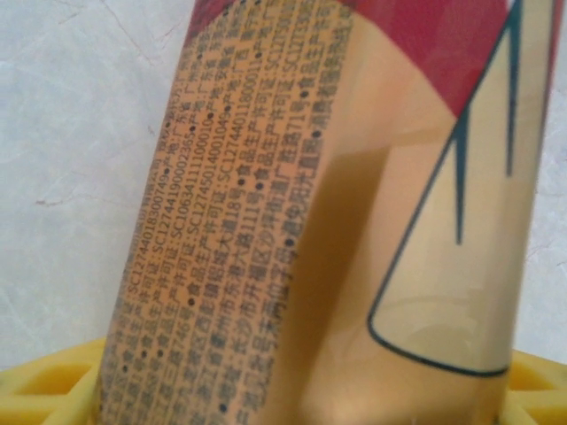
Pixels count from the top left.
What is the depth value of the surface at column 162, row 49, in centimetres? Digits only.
11.0

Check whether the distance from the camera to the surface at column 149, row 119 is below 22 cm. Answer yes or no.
Yes

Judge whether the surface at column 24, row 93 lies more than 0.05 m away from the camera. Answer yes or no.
Yes

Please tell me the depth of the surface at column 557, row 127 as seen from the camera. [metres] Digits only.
0.118

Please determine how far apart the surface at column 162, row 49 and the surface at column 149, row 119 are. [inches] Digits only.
1.0

